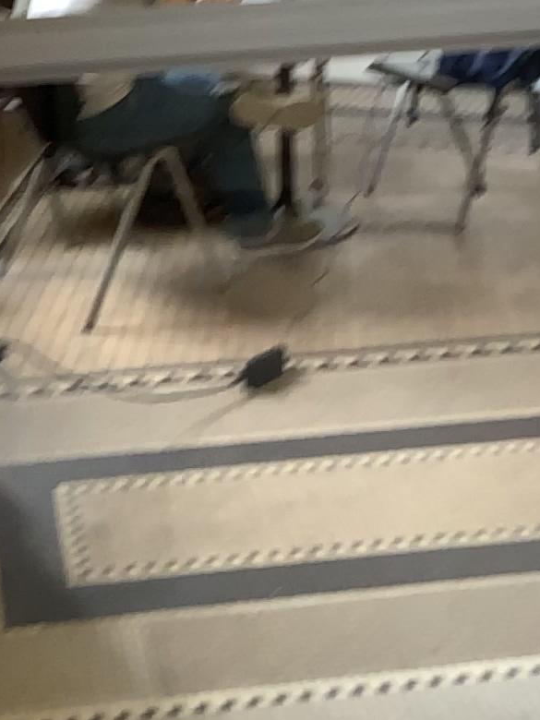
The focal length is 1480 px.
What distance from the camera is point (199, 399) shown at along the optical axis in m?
3.53

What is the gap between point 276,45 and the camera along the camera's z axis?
1763mm

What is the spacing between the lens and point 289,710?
8.05 ft

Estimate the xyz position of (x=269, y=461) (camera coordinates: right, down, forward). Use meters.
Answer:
(0.00, 0.22, 3.28)

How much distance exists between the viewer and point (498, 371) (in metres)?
3.68

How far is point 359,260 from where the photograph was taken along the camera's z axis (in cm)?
433

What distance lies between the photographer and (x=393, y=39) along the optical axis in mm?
1783

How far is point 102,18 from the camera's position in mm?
1747

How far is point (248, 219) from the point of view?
4.29m

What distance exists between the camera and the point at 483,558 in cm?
292

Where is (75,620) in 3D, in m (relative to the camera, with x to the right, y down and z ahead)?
(-0.35, 0.47, 2.71)
